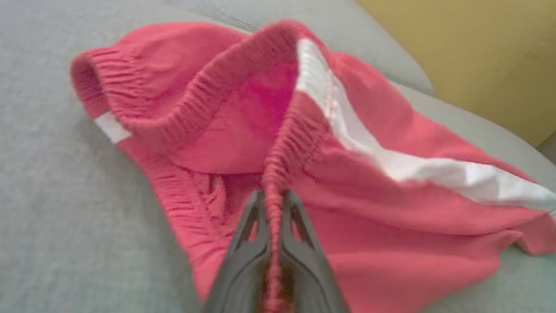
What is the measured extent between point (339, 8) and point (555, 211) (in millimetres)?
648

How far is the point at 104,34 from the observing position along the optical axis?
22.5cm

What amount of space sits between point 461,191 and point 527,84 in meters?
0.637

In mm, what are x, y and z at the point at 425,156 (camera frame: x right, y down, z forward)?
(91, 0, 203)

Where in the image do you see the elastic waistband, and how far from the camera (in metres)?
(219, 87), 0.141 metres

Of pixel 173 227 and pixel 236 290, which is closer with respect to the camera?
pixel 236 290

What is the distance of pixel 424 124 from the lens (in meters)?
0.221

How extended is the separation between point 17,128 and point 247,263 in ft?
0.435

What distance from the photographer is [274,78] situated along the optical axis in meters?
0.144

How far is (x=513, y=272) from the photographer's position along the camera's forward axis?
221 millimetres

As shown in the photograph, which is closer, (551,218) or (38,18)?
(38,18)

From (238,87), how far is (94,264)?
0.091 m

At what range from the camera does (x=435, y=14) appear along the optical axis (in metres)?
0.855

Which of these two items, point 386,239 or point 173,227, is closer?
point 173,227

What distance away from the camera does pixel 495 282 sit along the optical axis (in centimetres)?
20.4

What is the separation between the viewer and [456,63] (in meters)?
0.765

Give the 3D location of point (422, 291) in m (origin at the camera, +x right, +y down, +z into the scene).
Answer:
(0.069, 0.064, 0.151)

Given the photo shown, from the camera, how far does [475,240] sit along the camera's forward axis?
0.198 m
